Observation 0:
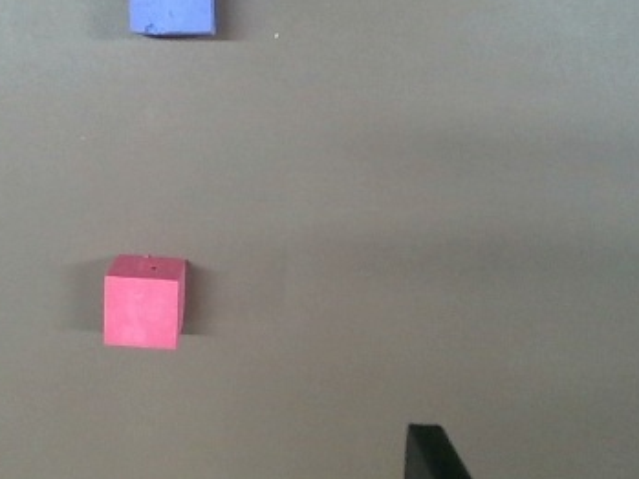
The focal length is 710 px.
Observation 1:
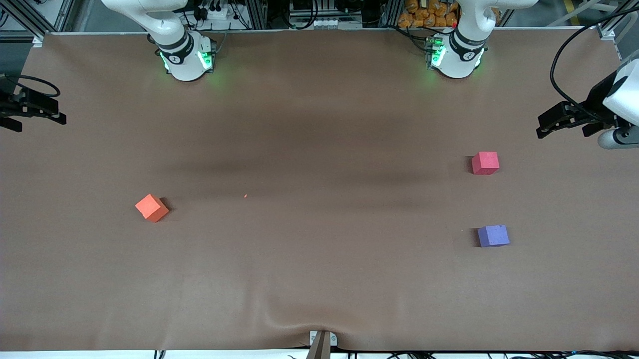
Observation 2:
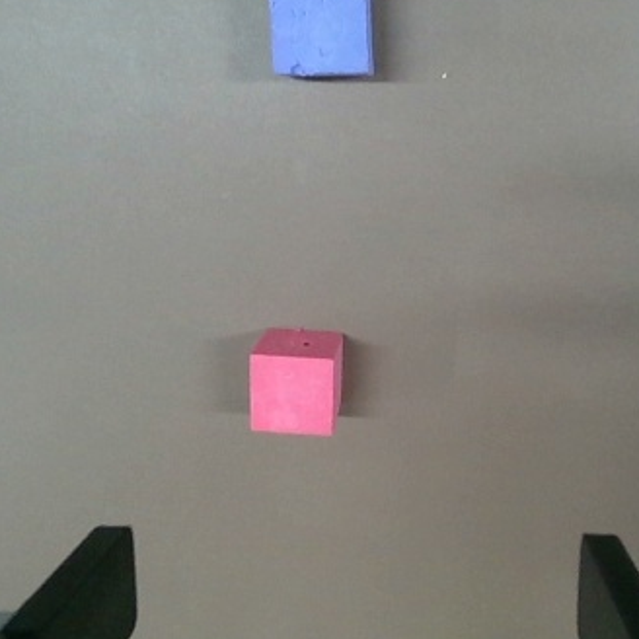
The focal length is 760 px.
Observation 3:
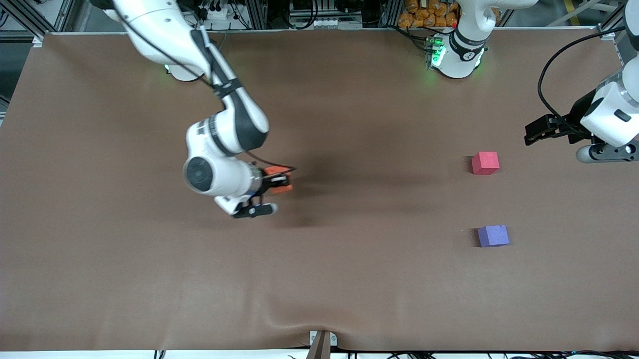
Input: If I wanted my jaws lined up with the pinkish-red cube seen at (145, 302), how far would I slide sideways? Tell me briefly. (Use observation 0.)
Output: About 68 mm to the left.
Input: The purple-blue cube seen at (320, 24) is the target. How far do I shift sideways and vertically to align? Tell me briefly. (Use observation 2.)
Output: 44 mm to the left and 202 mm up, roughly.
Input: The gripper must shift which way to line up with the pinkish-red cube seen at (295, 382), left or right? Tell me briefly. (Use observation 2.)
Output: Left, that's it.
